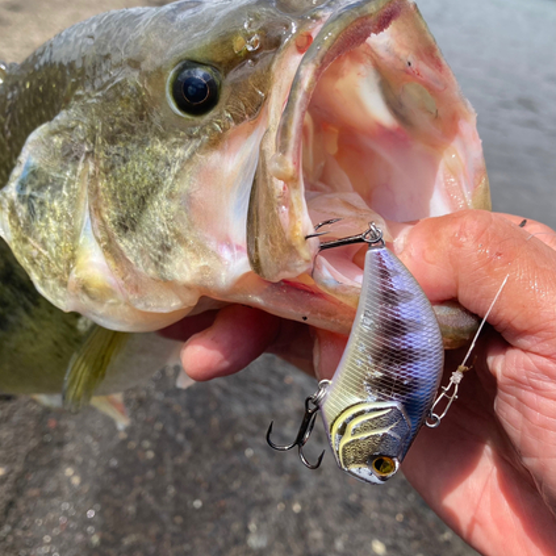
[request] Which is farther away in this picture, the spot at pixel x=129, y=228 or the crankbait lure at x=377, y=370?
[reply] The spot at pixel x=129, y=228.
[request] Who's closer to the camera, the spot at pixel x=59, y=161 or the spot at pixel x=451, y=239?
[reply] The spot at pixel x=451, y=239.
[request] What's the range from the camera to the spot at pixel x=430, y=184?
[reply] 21.3 centimeters.
[request] Find the real distance, not the image one, between the crankbait lure at x=377, y=370 and the spot at pixel x=451, y=239.
[reply] 4.4 centimeters.
[request] How far is the spot at pixel x=59, y=161 from the spot at pixel x=430, y=184?
[reply] 11.6 centimeters.
